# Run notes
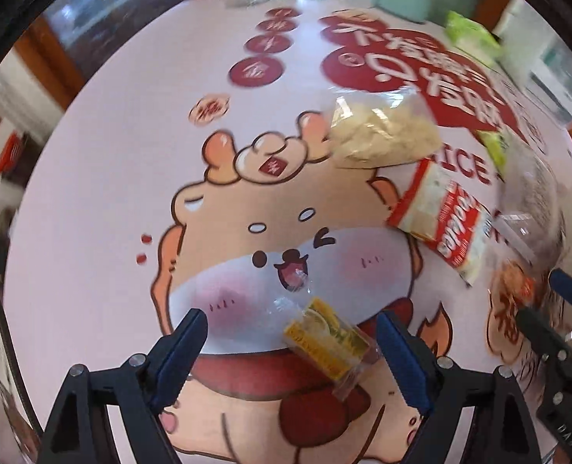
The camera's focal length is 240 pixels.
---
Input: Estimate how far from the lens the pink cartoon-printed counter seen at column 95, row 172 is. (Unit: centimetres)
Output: 16.9
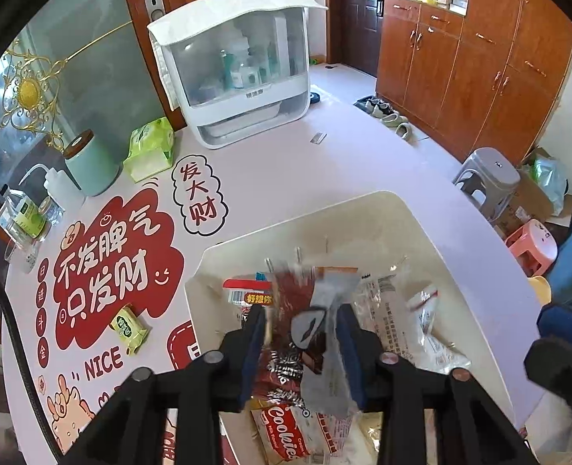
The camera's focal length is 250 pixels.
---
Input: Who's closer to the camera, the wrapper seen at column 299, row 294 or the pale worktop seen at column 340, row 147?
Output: wrapper
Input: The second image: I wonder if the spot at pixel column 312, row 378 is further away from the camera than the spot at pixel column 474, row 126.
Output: no
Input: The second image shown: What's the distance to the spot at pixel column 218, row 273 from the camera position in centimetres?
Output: 26.8
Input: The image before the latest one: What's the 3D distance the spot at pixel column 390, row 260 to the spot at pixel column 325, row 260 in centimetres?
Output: 4.3
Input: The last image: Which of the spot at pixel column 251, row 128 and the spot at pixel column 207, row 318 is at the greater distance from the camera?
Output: spot at pixel column 251, row 128
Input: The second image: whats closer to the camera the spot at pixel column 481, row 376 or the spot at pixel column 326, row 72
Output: spot at pixel column 481, row 376
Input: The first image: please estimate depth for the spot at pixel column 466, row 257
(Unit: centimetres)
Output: 12.9
